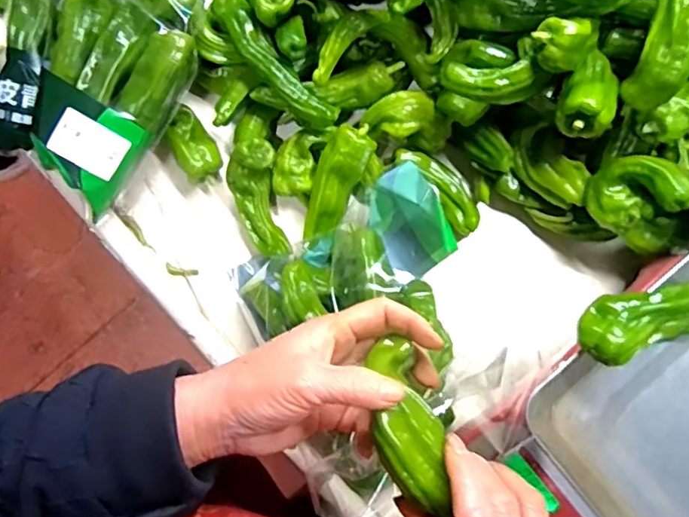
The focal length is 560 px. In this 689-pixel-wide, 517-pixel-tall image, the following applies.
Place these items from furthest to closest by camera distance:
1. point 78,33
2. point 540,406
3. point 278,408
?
1. point 78,33
2. point 540,406
3. point 278,408

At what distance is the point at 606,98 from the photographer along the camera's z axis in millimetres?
456

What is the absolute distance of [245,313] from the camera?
1.806 feet

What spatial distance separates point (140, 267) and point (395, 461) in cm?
32.6

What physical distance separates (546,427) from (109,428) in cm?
31.4

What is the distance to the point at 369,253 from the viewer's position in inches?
18.91

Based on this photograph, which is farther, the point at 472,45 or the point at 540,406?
the point at 472,45

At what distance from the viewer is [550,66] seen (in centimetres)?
45.0

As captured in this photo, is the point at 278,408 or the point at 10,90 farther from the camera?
the point at 10,90

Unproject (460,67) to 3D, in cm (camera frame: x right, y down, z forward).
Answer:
(9.7, -16.2, 47.0)

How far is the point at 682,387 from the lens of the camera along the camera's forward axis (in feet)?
1.49

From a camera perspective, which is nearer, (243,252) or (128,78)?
(128,78)

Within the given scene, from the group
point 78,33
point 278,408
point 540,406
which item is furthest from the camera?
point 78,33

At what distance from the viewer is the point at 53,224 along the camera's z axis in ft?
4.45

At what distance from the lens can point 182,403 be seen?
1.095 ft

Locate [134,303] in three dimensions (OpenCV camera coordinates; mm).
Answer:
(-487, 101, 1305)

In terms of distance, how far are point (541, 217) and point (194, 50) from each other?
1.210ft

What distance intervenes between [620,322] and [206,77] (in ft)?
1.42

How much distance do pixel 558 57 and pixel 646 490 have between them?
0.34 m

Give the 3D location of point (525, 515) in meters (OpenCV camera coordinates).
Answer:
(0.101, 0.143, 0.322)

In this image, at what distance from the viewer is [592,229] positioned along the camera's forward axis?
0.54 metres

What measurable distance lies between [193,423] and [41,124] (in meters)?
0.31

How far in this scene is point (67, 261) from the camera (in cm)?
134.0
